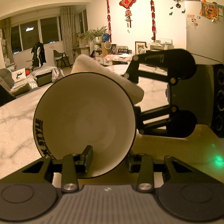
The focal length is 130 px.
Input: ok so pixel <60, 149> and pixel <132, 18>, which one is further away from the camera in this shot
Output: Pixel <132, 18>.
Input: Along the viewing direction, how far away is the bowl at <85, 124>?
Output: 0.5 feet.
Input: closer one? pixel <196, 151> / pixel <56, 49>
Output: Pixel <196, 151>.
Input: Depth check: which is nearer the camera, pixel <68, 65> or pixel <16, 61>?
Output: Pixel <16, 61>.
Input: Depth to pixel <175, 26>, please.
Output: 6.1 feet.
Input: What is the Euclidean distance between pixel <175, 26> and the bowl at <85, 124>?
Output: 8.9 feet.
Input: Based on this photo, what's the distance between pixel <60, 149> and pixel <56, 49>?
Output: 17.7 feet.
